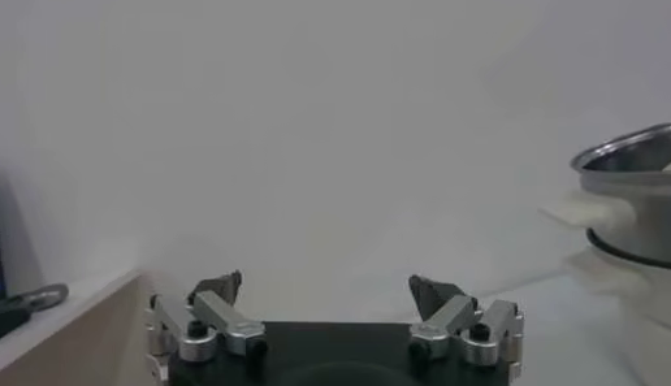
lens-to-spot at [286, 126] distance:
0.686 m
camera range to the spot at [173, 291]:
0.727 m
the spot at [173, 291] to the spot at [77, 35] straight line:
0.459 m
the spot at [384, 18] camera distance:
0.661 m
the spot at [315, 230] depth value:
0.708 m
